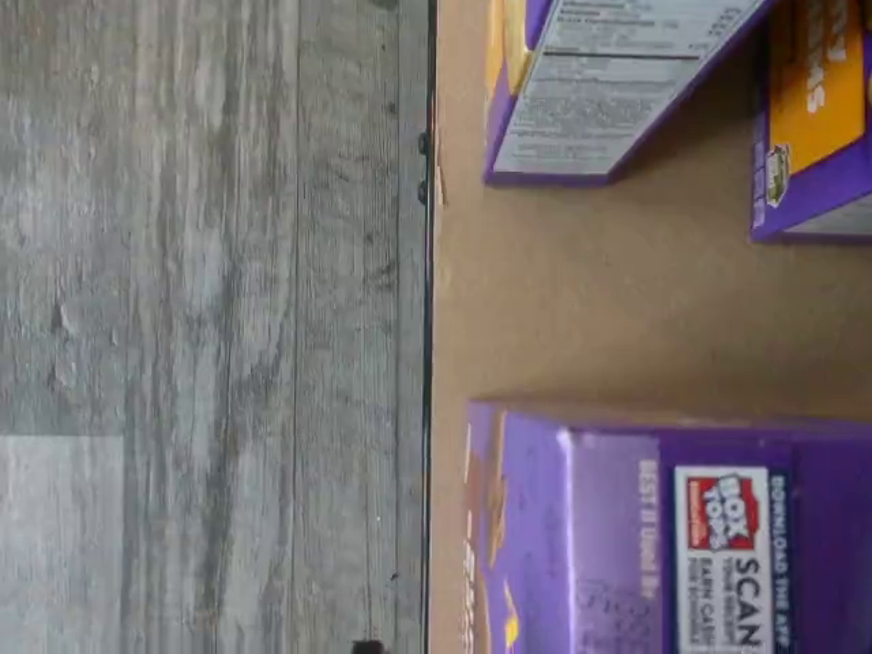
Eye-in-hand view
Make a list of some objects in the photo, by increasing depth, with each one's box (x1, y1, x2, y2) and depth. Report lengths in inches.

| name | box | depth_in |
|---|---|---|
| purple cardboard box | [463, 403, 872, 654] | 4.4 |
| purple cardboard box | [484, 0, 774, 185] | 8.3 |
| purple cardboard box | [751, 0, 872, 241] | 10.6 |

